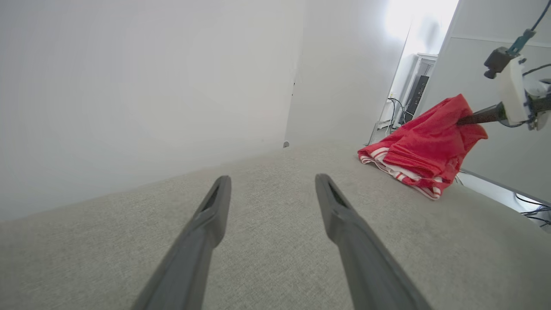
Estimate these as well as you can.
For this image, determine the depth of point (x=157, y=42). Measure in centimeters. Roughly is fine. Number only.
36

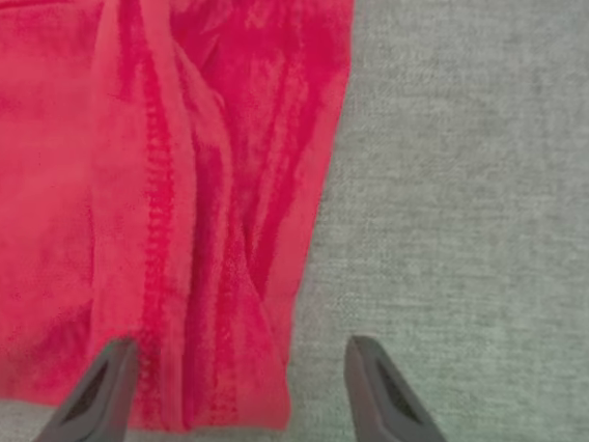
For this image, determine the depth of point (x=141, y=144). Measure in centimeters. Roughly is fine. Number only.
11

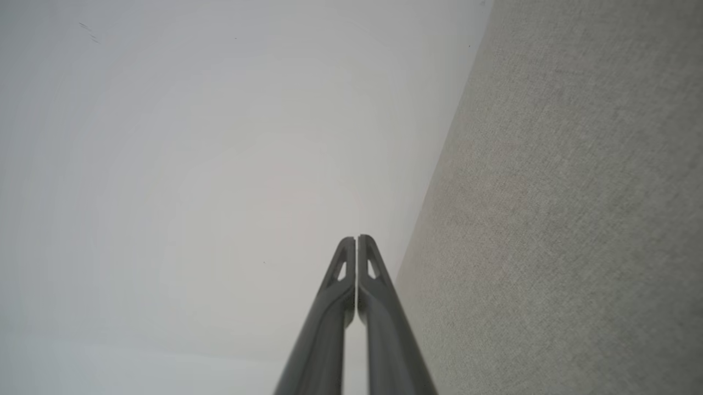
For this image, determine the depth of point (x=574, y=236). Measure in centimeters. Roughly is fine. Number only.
16

